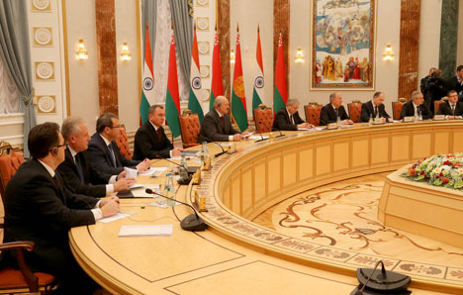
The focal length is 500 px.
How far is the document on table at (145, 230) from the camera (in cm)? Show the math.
Edges: (119, 230), (173, 230)
True span ≈ 29.0 cm
Apparent span = 173 - 119 = 54 px
Distance from the camera = focal length · true span / apparent span = 500 · 29.0 / 54 = 268.5 cm
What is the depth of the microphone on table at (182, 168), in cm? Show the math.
Edges: (159, 156), (188, 184)
True span ≈ 31.9 cm
Apparent span = √((188 - 159)² + (184 - 156)²) = 40 px
Distance from the camera = focal length · true span / apparent span = 500 · 31.9 / 40 = 398.8 cm
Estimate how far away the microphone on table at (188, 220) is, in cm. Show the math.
Edges: (149, 188), (193, 231)
True span ≈ 33.3 cm
Apparent span = √((193 - 149)² + (231 - 188)²) = 62 px
Distance from the camera = focal length · true span / apparent span = 500 · 33.3 / 62 = 268.5 cm
